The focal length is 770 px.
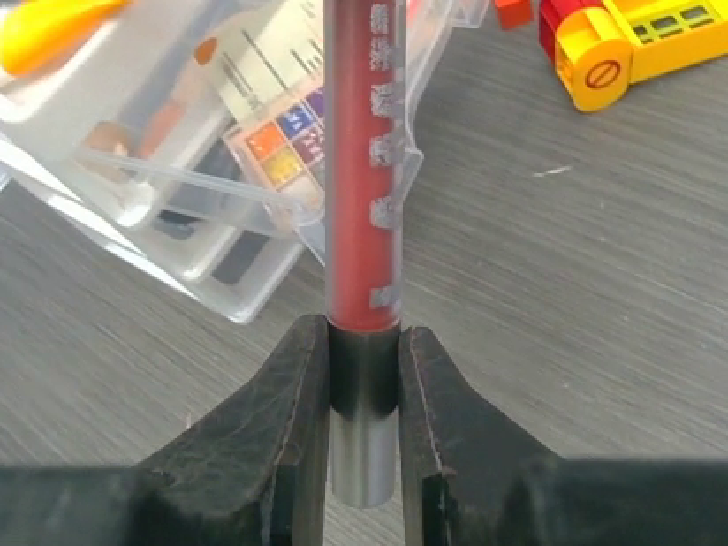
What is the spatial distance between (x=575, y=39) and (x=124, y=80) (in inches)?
10.95

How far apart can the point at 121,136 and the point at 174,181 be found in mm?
49

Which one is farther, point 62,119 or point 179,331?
point 179,331

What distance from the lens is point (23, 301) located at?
0.608m

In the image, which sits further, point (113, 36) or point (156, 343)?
point (156, 343)

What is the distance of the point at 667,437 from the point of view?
40.7cm

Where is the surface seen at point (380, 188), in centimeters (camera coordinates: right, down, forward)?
(0.3, -1.4, 12.7)

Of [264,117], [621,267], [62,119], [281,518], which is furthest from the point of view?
[621,267]

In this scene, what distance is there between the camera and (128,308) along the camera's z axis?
1.870ft

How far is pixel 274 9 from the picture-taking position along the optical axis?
43.7 centimetres

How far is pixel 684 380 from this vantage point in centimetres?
41.6

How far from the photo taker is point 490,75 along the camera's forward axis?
556mm

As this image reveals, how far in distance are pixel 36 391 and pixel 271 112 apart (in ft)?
0.995

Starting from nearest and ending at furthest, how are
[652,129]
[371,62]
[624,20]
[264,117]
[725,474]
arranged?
[725,474] → [371,62] → [264,117] → [652,129] → [624,20]

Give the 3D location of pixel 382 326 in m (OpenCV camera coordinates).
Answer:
(0.003, 0.009, 0.136)

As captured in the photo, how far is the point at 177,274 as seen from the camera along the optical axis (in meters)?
0.468

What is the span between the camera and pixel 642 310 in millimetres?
441

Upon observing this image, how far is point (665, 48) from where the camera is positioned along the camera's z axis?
47.9 centimetres

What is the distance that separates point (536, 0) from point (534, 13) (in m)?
0.013

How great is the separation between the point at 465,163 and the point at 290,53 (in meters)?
0.162

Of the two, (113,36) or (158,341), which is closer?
(113,36)

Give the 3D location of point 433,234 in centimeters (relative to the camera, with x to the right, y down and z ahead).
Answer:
(4.7, -2.6, 51.2)

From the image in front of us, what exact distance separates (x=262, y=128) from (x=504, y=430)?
12.88 inches
